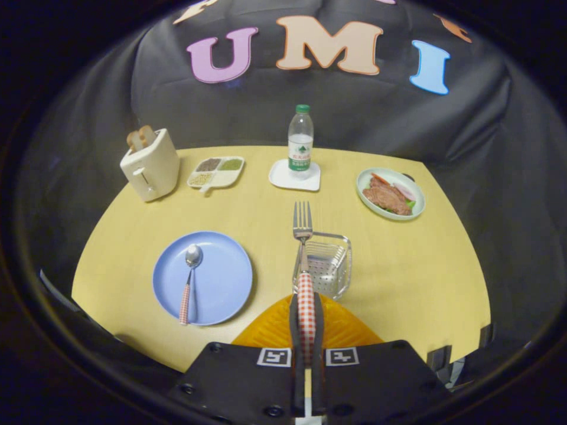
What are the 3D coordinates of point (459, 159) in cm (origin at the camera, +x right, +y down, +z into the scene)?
(71.7, -27.4, 52.4)

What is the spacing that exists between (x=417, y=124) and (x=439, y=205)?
1.179 feet

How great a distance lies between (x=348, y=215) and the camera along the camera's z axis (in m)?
0.437

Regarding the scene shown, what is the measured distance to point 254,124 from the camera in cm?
67.3

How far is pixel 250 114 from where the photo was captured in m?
0.639

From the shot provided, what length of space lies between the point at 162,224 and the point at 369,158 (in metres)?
0.709

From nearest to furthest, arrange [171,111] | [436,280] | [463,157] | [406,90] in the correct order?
1. [436,280]
2. [406,90]
3. [463,157]
4. [171,111]

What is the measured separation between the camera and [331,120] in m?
0.612

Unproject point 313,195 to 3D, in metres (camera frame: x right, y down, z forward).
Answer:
(0.075, -0.050, 0.488)

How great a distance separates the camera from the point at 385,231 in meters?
0.397

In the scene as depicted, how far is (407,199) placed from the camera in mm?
429

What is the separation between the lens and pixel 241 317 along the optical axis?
0.275 meters

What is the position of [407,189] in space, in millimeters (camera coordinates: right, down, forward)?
(359, -81, 477)

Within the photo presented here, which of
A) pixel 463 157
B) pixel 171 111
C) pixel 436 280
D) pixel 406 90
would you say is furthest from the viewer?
pixel 171 111

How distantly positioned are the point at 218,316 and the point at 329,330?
0.258 meters

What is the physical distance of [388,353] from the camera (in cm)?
4.9

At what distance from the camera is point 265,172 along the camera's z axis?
568mm

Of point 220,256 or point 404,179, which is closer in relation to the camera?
point 220,256

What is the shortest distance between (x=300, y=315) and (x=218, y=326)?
24.8 centimetres

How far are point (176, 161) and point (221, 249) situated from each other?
432 millimetres

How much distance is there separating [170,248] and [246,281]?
0.611 feet

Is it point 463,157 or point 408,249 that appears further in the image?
point 463,157

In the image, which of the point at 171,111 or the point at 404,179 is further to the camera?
the point at 171,111
